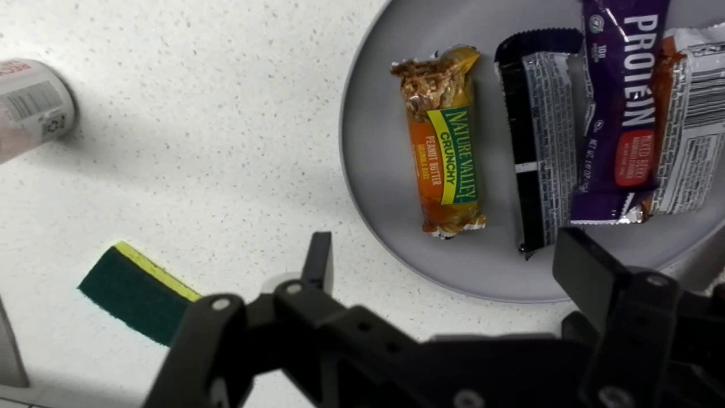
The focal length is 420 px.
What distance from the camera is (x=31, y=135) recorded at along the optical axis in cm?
26.8

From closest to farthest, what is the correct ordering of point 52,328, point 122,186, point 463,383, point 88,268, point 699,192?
point 463,383 < point 699,192 < point 122,186 < point 88,268 < point 52,328

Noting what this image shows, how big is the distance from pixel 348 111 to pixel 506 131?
0.346 feet

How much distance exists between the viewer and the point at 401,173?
0.977ft

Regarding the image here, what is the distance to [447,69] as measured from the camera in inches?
9.54

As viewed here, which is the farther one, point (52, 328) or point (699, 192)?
point (52, 328)

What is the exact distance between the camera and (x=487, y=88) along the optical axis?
0.263 m

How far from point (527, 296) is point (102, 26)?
0.357 m

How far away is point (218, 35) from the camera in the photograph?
26.8 cm

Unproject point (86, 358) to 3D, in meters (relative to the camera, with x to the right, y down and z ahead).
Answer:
(-0.308, 0.171, 0.459)

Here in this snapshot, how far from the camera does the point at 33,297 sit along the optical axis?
1.375 ft

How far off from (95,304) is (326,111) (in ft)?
1.044

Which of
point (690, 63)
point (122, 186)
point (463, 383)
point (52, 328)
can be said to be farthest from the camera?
point (52, 328)

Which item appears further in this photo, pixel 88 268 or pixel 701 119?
pixel 88 268

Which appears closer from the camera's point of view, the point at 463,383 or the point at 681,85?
the point at 463,383

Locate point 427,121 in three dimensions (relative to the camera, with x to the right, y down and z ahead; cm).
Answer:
(3.8, -5.0, 25.3)

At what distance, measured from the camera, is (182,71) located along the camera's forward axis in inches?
11.12

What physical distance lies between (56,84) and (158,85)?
69 mm

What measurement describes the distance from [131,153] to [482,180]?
0.266 meters

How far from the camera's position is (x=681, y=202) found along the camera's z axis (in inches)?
10.72

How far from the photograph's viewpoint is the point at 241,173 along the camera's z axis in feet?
1.040

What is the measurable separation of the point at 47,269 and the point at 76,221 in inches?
3.06

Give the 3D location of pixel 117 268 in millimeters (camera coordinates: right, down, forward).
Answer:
(-217, 56, 364)
